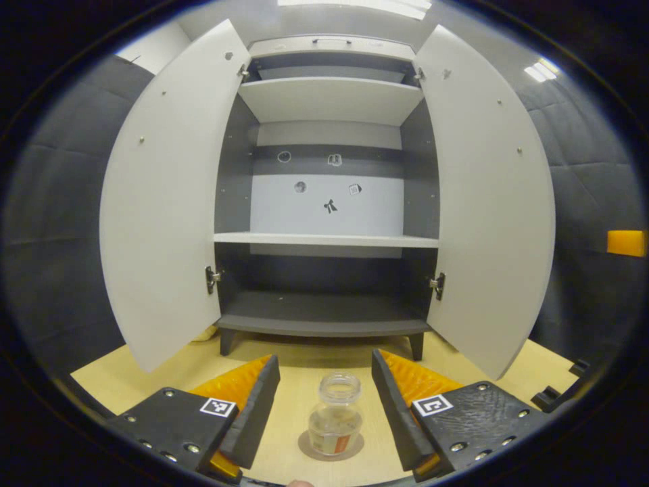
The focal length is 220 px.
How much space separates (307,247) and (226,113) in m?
0.476

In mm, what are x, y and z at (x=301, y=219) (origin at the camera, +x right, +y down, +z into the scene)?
(-75, -88, 689)

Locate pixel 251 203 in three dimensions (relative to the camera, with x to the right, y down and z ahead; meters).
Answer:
(-0.244, -0.151, 0.682)

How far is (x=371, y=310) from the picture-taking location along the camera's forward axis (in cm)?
50.9

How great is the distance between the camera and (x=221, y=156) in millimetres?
426

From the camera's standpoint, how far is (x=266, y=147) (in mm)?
661

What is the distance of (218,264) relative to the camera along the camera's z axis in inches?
17.25

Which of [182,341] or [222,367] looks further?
[222,367]

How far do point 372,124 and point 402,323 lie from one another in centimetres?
72.5

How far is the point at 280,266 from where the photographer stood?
64.0cm

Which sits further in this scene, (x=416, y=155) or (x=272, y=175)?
(x=272, y=175)

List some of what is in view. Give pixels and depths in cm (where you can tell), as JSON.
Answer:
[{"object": "cabinet", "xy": [324, 318], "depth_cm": 46.2}, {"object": "clear lidless bottle", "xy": [334, 414]}, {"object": "round grey coaster", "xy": [307, 447]}]

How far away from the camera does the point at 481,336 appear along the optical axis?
0.782ft

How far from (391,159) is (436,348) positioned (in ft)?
2.272

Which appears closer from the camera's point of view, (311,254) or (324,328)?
(324,328)

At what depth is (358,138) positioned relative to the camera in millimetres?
660

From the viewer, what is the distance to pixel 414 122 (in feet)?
1.721

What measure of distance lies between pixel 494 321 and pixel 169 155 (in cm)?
56.2
